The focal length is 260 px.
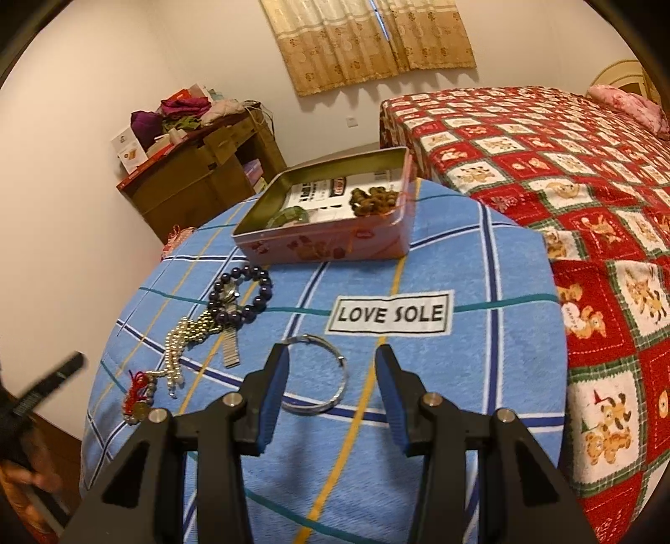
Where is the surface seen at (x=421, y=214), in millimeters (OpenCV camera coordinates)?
(100, -76, 251)

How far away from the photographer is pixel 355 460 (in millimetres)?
121

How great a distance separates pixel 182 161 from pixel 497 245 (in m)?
1.277

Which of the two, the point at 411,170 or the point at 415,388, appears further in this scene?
the point at 411,170

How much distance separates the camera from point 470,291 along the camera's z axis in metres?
0.162

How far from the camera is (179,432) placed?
0.203 ft

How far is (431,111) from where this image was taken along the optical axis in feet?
2.014

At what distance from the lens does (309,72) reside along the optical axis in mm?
1458

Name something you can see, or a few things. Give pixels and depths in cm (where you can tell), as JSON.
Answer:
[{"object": "pink tin", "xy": [322, 247], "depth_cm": 24.7}, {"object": "silver bangle", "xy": [312, 411]}, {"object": "pearl strand", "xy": [176, 356]}, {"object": "dark bead bracelet", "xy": [268, 288]}, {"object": "watch band", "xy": [230, 351]}, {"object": "red-tasselled bead bracelet", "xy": [136, 393]}]

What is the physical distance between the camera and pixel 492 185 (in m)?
0.267

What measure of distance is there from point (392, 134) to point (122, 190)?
4.738ft

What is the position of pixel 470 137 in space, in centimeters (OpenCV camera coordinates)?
(28.0, -29.0, 38.3)

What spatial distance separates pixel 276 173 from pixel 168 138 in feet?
3.128

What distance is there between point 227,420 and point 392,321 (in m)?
0.142

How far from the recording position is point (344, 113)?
69.38 inches

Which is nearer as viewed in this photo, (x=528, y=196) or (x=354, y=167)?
(x=528, y=196)

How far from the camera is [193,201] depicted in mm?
1133

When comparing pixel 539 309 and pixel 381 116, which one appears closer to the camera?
pixel 539 309
